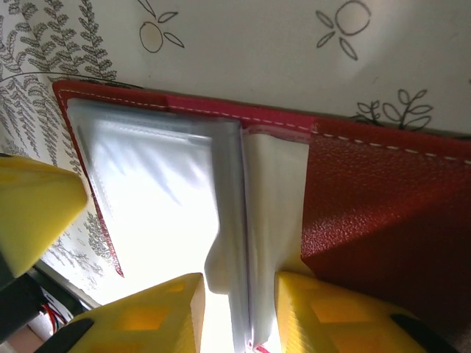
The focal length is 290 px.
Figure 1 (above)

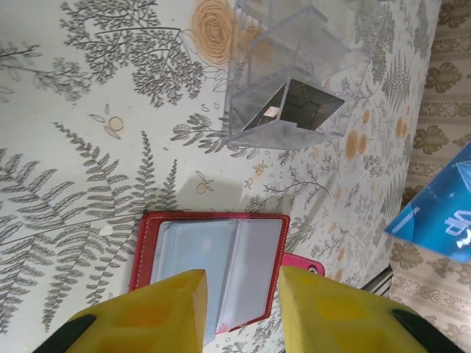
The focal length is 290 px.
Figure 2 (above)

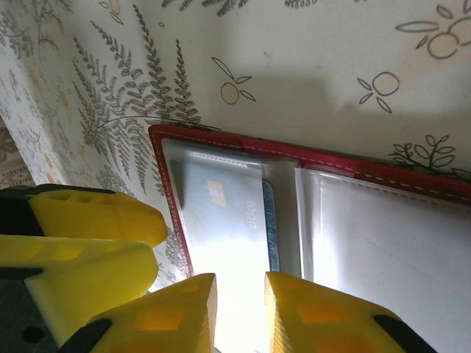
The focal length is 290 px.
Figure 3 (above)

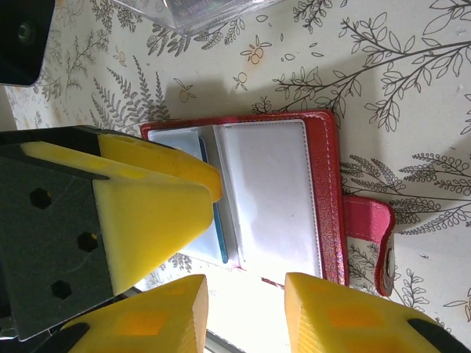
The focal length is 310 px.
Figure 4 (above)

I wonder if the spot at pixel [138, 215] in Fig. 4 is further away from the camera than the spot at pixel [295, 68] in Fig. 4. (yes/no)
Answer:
No
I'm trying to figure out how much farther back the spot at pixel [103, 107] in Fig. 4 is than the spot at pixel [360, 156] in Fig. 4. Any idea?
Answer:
I'd say 14.5 cm.
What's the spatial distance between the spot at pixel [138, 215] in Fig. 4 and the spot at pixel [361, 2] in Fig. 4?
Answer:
About 11.1 cm, straight-line.
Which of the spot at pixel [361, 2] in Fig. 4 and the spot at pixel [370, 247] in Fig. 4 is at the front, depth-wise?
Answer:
The nearer one is the spot at pixel [361, 2] in Fig. 4.
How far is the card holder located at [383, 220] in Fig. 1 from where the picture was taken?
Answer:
Roughly 6.2 cm from the viewpoint.
